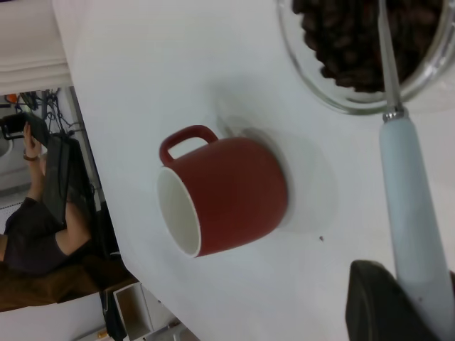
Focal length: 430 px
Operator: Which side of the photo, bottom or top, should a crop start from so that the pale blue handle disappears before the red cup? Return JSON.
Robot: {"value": "bottom"}
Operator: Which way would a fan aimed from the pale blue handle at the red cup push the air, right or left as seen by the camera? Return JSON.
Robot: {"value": "left"}
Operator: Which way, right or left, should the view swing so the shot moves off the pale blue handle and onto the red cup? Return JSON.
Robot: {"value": "left"}
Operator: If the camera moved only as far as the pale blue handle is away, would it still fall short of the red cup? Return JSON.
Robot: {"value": "yes"}
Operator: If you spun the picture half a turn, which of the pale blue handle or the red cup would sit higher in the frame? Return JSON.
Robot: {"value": "the pale blue handle"}
